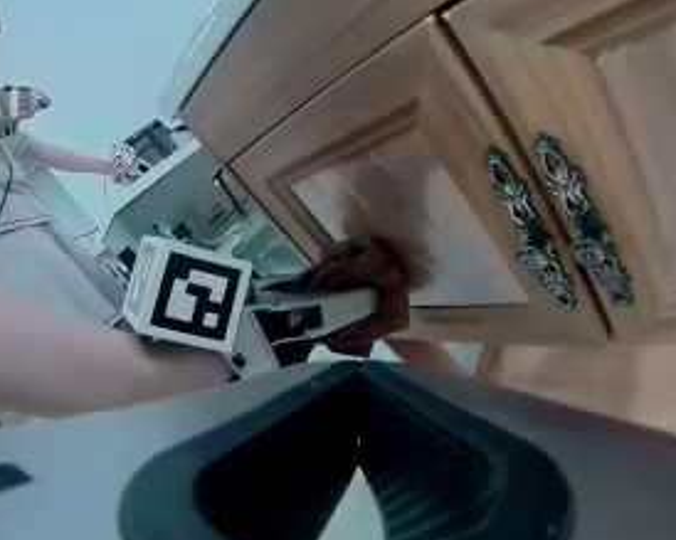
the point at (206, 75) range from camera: 0.27 meters
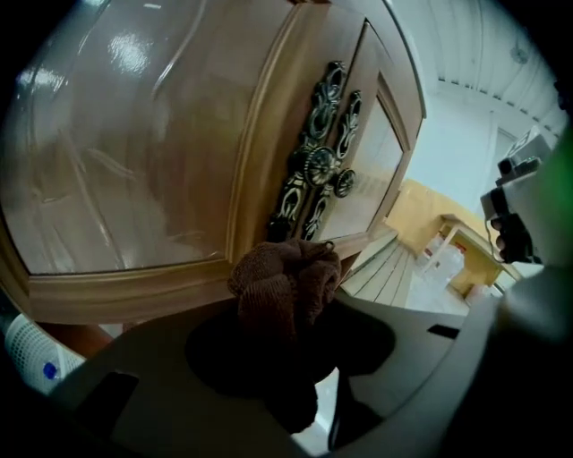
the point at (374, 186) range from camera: 0.18 meters
